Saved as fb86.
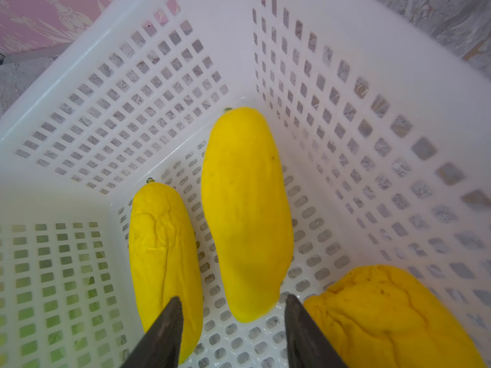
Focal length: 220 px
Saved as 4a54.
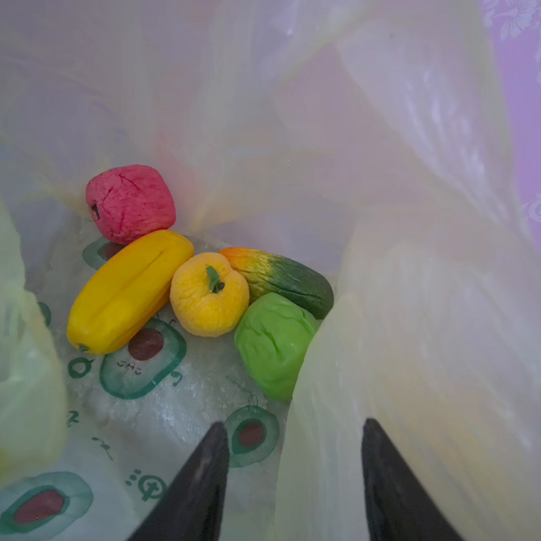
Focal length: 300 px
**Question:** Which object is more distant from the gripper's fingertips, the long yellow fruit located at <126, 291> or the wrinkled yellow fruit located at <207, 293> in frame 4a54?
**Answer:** long yellow fruit

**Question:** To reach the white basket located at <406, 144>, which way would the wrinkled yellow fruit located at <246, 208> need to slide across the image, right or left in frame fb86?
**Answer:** right

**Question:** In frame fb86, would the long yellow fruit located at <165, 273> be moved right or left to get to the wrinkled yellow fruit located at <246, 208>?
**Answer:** right

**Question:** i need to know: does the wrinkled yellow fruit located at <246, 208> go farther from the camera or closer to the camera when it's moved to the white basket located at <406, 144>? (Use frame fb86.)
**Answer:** closer

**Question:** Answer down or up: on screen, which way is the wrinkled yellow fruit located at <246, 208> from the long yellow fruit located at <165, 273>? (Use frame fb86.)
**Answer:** up

